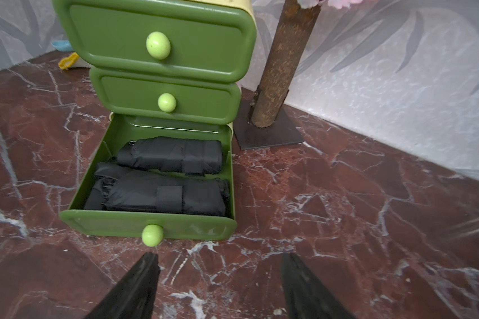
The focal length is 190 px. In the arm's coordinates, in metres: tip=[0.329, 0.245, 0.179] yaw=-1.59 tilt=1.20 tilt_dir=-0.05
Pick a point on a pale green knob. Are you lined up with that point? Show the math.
Pale green knob: pixel (153, 235)
Where the gripper would land if lowered vertically: (209, 302)
Offset right in the picture: about -0.068 m
Offset up in the picture: about 0.052 m
Picture right, in the arm's axes = (cos(yaw), sin(yaw)) = (cos(-1.59), sin(-1.59)) = (-0.019, -1.000)
Picture up, in the arm's axes = (-sin(yaw), cos(yaw)) = (1.000, -0.019)
Move = offset right * picture right + offset up * picture up = -0.068 * (-0.019, -1.000) + 0.052 * (1.000, -0.019) = (0.053, 0.067) m
Target = tip + move = (0.329, 0.245) + (0.053, 0.067) = (0.382, 0.312) m
Length of the move = sqrt(0.053^2 + 0.067^2) = 0.085 m
Lined up (within 0.02 m)? 0.085 >= 0.02, so no
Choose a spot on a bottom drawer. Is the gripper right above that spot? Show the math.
Bottom drawer: pixel (188, 227)
Where the gripper would land if lowered vertically: (209, 302)
Offset right in the picture: about -0.028 m
Offset up in the picture: about 0.062 m
Picture right, in the arm's axes = (cos(yaw), sin(yaw)) = (cos(-1.59), sin(-1.59)) = (-0.019, -1.000)
Picture up, in the arm's axes = (-sin(yaw), cos(yaw)) = (1.000, -0.019)
Move = offset right * picture right + offset up * picture up = -0.028 * (-0.019, -1.000) + 0.062 * (1.000, -0.019) = (0.063, 0.027) m
Target = tip + move = (0.329, 0.245) + (0.063, 0.027) = (0.392, 0.272) m
Length of the move = sqrt(0.063^2 + 0.027^2) = 0.069 m
Lined up (within 0.02 m)? 0.069 >= 0.02, so no
